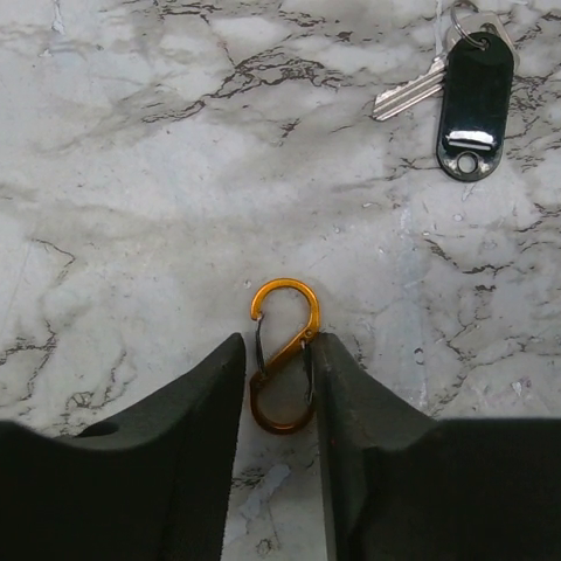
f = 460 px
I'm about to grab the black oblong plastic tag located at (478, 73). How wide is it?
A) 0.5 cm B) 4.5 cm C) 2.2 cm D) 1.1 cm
C) 2.2 cm
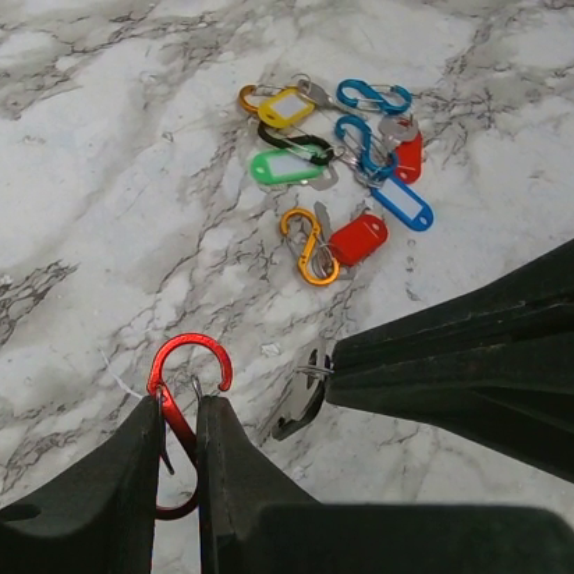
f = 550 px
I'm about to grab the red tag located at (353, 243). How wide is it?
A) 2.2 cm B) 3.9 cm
A) 2.2 cm
